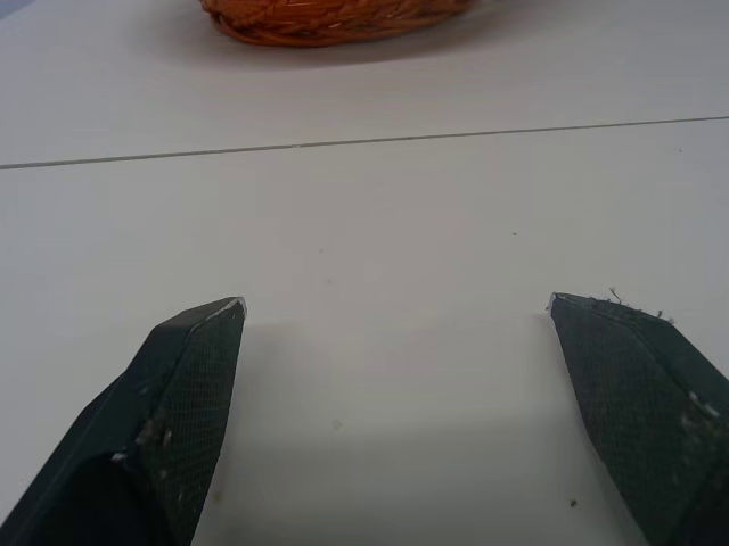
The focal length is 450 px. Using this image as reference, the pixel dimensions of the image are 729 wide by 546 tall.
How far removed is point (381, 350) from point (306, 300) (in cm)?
2.5

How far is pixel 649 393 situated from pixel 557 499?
0.103 ft

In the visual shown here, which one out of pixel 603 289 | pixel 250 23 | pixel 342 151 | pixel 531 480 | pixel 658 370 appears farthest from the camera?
pixel 250 23

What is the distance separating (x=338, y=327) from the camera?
0.112m

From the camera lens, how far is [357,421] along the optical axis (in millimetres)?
95

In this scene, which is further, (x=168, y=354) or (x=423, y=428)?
(x=423, y=428)

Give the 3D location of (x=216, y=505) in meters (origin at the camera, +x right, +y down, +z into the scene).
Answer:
(-0.027, 0.042, 0.078)

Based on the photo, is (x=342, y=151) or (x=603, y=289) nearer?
(x=603, y=289)

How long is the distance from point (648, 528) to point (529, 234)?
0.082 m

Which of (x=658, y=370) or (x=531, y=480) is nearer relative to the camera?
(x=658, y=370)

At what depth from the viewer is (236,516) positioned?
3.03 inches

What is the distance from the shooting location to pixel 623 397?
73 millimetres

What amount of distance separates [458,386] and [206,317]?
0.188 ft

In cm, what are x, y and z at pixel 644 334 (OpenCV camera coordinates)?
(4.6, 1.0, 7.1)

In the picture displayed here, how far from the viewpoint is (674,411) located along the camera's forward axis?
0.204ft

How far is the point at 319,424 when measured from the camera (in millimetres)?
94

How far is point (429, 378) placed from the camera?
0.336ft

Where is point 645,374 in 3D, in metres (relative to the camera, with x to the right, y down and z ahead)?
(0.044, 0.016, 0.068)

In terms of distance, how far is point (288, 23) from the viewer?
9.90 inches

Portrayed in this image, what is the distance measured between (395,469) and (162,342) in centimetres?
5.1

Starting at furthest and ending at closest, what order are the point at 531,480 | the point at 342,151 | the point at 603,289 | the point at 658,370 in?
the point at 342,151 → the point at 603,289 → the point at 531,480 → the point at 658,370

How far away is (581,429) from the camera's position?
93mm

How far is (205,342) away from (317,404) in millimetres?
32
